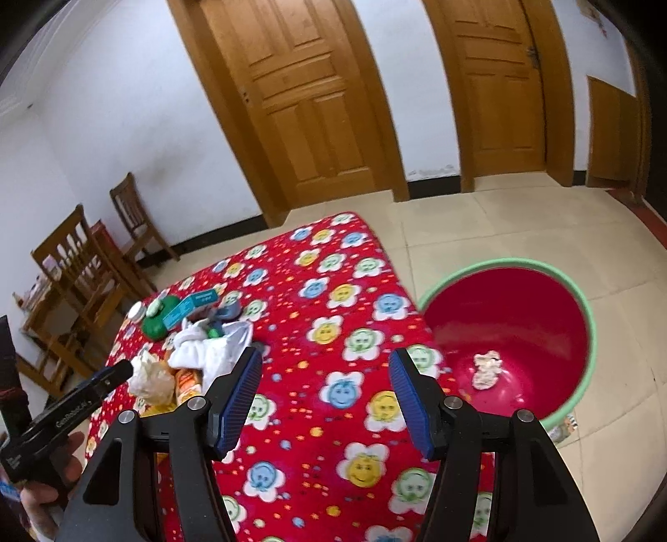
From the tiled floor seen at [500, 217] to the surface at [371, 128] it is 94 centimetres.
From the surface at [377, 492] to the red bin seen at [513, 317] it is 34 centimetres.
From the surface at [247, 309] to the surface at [130, 163] it is 206 centimetres.
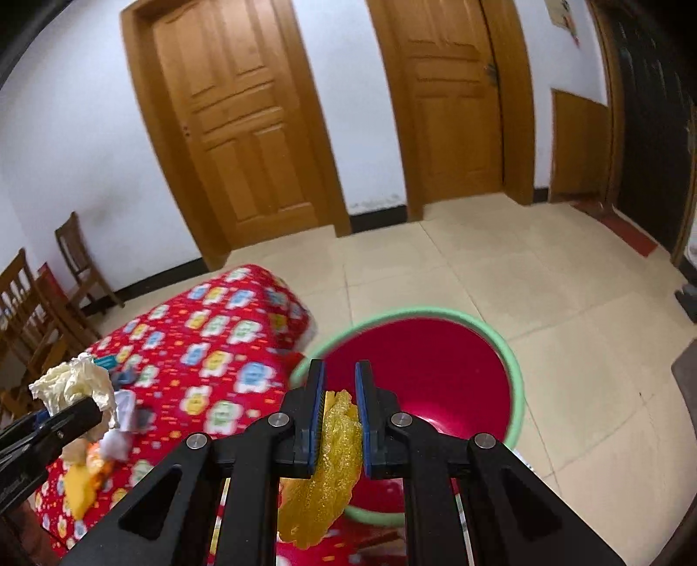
From the surface at [241, 341] to the tiled floor seen at [545, 283] it is 124 centimetres.
From the surface at [549, 360] to the bucket seen at [427, 365] it is 70 centimetres.
From the surface at [463, 194] to the surface at [429, 149] it is 44 centimetres.
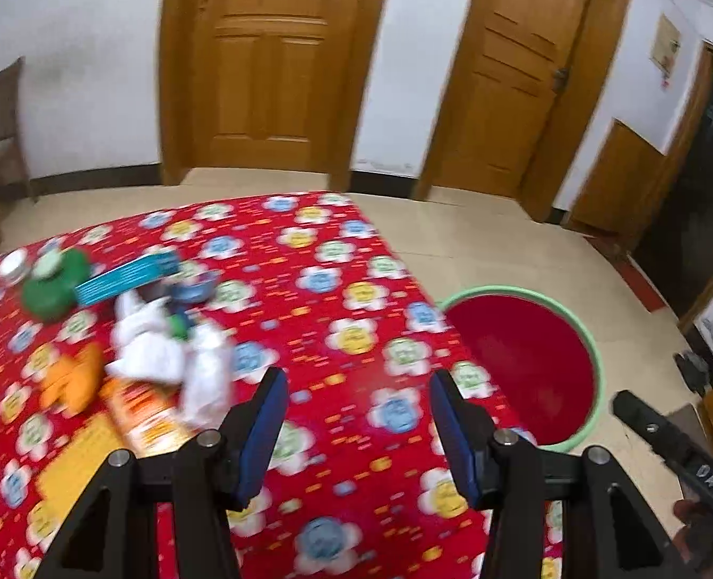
From the blue strip seen at [127, 279] to the surface at [408, 372] it is 23 centimetres.
From the surface at [319, 22] to the orange wrapper seen at [149, 412] it is 166 centimetres.
From the red flowered tablecloth seen at [344, 269] to the surface at [374, 147] it is 133 centimetres.
